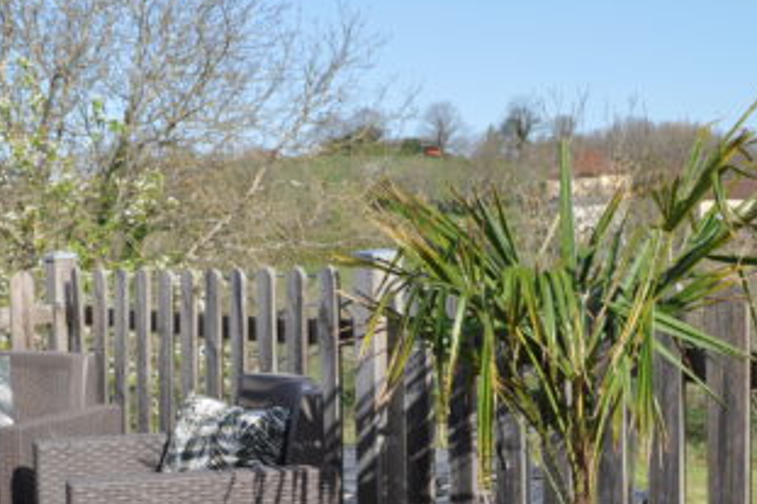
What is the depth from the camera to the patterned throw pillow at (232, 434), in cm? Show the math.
Opposite edges: (167, 434), (288, 434)
Real span across the view ~ 33.2 cm
Span in pixels = 288 - 167 = 121 px
Focal length ~ 1320 px
Depth = focal length * real span / span in pixels = 1320 * 33.2 / 121 = 362.2 cm
